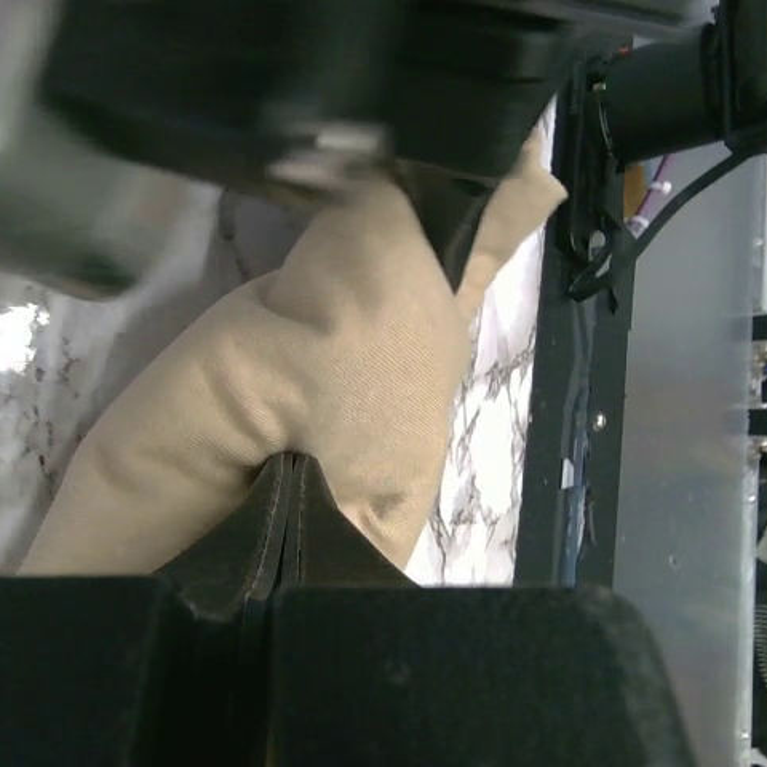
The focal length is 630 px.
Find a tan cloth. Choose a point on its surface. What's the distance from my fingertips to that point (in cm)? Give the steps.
Where the fingertips would meet: at (295, 470), depth ≈ 14.9 cm
Tan cloth: at (334, 358), depth ≈ 13.5 cm
Forward = object depth - fingertip depth = 13.5 - 14.9 = -1.4 cm
Right of the fingertips ≈ 0.9 cm
Down from the fingertips ≈ -2.6 cm
Total distance = √(forward² + right² + down²) = √((-1.4)² + 0.9² + (-2.6)²) = 3.1 cm
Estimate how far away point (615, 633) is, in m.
0.031
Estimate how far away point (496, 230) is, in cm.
17.3
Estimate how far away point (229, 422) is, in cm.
13.7
